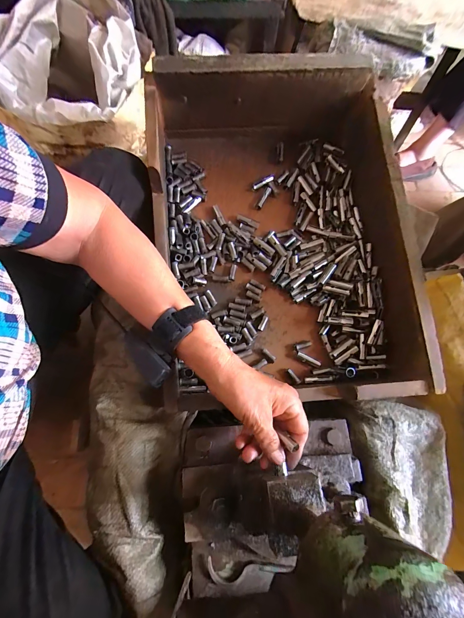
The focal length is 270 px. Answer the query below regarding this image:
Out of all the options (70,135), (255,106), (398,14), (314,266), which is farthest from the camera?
(398,14)

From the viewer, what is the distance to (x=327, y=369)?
0.406 meters

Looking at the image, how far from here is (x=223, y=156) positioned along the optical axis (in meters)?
0.507

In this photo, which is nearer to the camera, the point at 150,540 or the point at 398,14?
the point at 150,540

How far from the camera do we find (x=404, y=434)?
1.193ft

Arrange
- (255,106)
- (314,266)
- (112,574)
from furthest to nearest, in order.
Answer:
(255,106) > (314,266) > (112,574)

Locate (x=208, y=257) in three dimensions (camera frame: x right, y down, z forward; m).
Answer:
(-0.039, -0.078, 0.441)

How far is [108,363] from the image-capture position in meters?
0.392

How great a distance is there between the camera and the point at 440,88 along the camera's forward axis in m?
1.127

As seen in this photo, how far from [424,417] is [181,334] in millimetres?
346

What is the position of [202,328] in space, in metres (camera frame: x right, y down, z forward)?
(-0.032, 0.023, 0.291)

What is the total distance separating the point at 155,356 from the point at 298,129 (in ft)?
1.617

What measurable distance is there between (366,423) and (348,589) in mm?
283

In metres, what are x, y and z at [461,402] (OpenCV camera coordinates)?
(0.370, 0.155, 0.459)

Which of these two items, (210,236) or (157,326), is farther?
(210,236)

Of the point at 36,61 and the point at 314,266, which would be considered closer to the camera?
the point at 314,266

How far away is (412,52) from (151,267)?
40.23 inches

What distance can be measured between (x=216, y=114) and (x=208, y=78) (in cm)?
5.5

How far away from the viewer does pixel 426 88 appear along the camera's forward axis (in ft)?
3.738

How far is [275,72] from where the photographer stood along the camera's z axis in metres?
0.432

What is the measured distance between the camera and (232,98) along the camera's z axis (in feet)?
1.478

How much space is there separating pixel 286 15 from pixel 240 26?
0.432 ft

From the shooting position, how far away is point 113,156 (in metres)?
0.398
